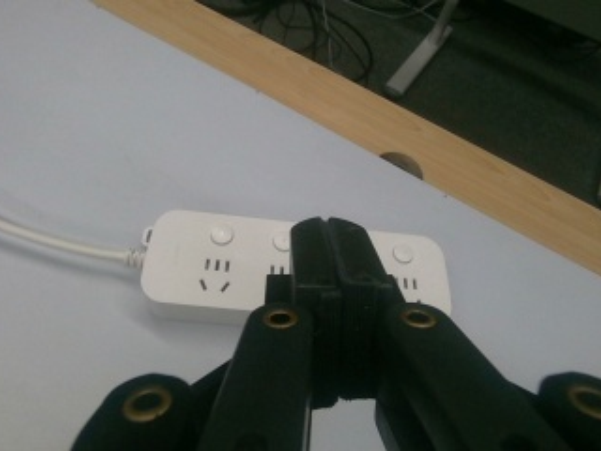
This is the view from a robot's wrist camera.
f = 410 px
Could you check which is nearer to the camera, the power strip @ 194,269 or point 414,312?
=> point 414,312
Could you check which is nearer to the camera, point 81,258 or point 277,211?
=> point 81,258
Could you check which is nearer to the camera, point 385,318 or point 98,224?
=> point 385,318
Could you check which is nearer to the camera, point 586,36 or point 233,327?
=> point 233,327
